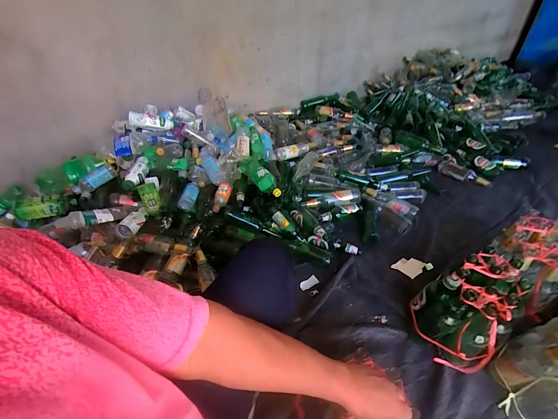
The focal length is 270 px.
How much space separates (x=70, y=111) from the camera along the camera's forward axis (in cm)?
115.6

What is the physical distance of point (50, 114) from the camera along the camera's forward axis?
1.14 m

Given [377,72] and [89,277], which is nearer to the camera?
[89,277]

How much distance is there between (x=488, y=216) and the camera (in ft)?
3.88

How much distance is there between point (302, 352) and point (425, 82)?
2043 mm

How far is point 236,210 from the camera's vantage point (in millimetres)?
1111

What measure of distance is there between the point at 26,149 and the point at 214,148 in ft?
2.56

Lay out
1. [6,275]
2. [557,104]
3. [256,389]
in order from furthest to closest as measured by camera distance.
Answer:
1. [557,104]
2. [256,389]
3. [6,275]

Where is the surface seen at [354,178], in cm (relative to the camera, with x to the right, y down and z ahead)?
(37.5, -15.4, 133.2)

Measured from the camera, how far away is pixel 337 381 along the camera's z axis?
0.43 meters

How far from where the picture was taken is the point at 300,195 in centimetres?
122.6

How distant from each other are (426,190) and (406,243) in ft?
1.34

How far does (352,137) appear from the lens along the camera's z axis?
1532 millimetres

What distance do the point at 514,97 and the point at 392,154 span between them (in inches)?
45.71

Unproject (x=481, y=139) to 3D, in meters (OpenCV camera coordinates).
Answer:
(1.134, -0.390, 1.506)

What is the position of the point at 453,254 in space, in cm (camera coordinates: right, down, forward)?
(67.3, 17.5, 103.8)

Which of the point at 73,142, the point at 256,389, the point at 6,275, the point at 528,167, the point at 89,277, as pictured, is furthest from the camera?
the point at 528,167

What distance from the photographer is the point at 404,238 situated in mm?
1115

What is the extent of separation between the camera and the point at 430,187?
1348 millimetres

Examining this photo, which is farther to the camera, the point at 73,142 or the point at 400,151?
the point at 400,151

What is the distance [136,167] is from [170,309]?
95.2 cm

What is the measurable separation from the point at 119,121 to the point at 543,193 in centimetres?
203.7

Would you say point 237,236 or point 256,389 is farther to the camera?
point 237,236
